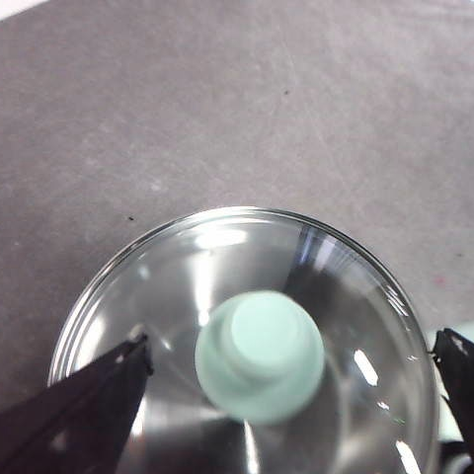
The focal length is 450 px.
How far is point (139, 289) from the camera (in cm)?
19.5
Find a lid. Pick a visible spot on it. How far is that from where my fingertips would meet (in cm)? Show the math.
Where the fingertips would meet: at (298, 345), depth ≈ 12.3 cm
Lid: at (243, 341), depth ≈ 15.4 cm
Forward = object depth - fingertip depth = 15.4 - 12.3 = 3.1 cm
Right of the fingertips ≈ -1.9 cm
Down from the fingertips ≈ 0.6 cm
Total distance = √(forward² + right² + down²) = √(3.1² + (-1.9)² + 0.6²) = 3.7 cm
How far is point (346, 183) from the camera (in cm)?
44.1
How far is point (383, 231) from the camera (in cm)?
41.8
